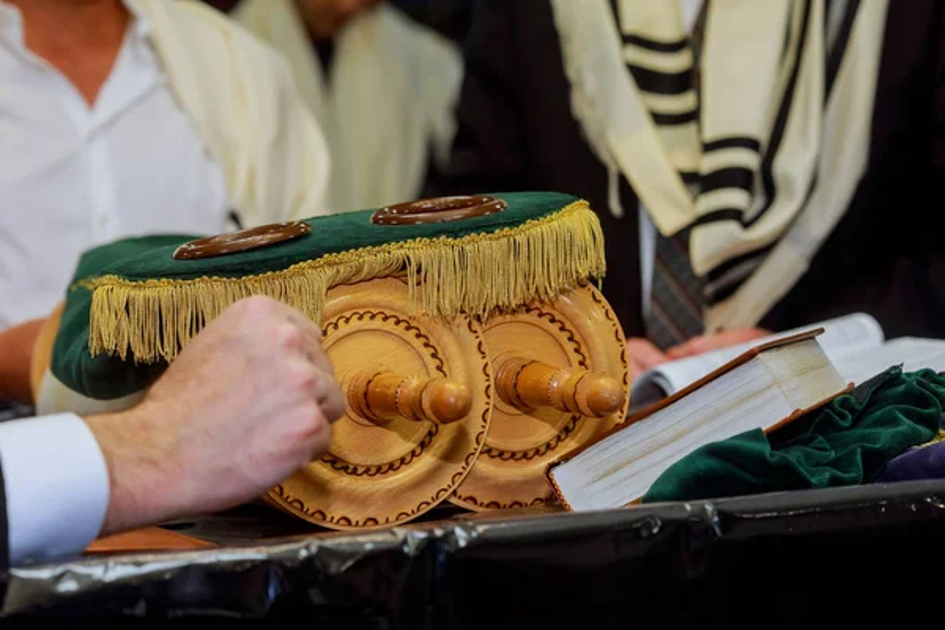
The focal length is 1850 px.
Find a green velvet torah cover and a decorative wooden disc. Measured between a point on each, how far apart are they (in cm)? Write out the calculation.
Green velvet torah cover: at (301, 277), depth: about 130.7 cm
Decorative wooden disc: at (394, 444), depth: about 132.5 cm
Gap across the image: about 13.6 cm
Depth gap = 132.5 - 130.7 = 1.8 cm
Distance = sqrt(gap across the image^2 + depth gap^2) = sqrt(13.6^2 + 1.8^2) = 13.7 cm
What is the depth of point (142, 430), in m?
1.180
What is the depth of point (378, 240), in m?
1.329
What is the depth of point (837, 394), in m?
1.329
